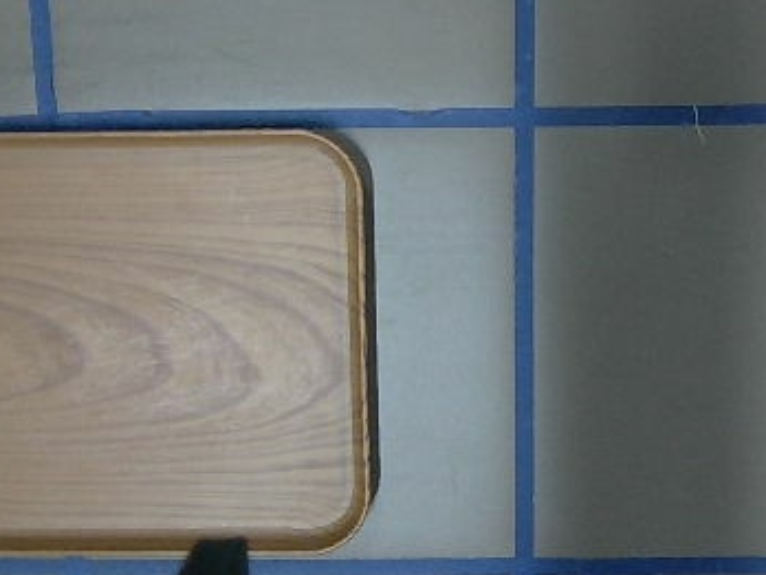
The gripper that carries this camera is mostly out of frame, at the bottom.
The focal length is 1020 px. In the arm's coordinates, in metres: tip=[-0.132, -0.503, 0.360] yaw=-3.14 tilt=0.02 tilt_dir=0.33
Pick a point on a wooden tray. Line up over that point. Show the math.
Wooden tray: pixel (56, 342)
Going straight down, the gripper lands at: (516, 223)
Error right in the picture ~ -0.241 m
Error up in the picture ~ -0.062 m
Picture right, in the arm's axes = (cos(yaw), sin(yaw)) = (cos(-3.14), sin(-3.14)) = (-1.000, -0.002)
Picture up, in the arm's axes = (-sin(yaw), cos(yaw)) = (0.002, -1.000)
Move = error right * picture right + error up * picture up = -0.241 * (-1.000, -0.002) + (-0.062) * (0.002, -1.000) = (0.241, 0.062) m
New position = tip + move = (-0.132, -0.503) + (0.241, 0.062) = (0.109, -0.441) m
Distance to move = sqrt(0.241**2 + 0.062**2) = 0.249 m
Lined up already (within 0.02 m)? 0.249 >= 0.02, so no
